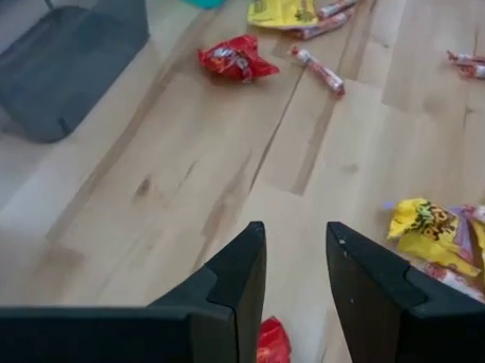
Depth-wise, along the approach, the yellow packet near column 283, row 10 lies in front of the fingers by 349 millimetres.
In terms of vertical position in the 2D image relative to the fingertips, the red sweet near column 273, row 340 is further down.
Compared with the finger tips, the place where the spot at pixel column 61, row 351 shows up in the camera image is lower.
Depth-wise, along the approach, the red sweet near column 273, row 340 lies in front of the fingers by 76 millimetres.
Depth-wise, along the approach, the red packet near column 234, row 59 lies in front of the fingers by 260 millimetres.
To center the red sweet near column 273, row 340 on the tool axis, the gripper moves 6 millimetres to the left and 122 millimetres down.
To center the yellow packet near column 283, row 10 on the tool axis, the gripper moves 9 millimetres to the right and 103 millimetres up.
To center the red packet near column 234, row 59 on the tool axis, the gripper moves 43 millimetres to the left and 48 millimetres up.
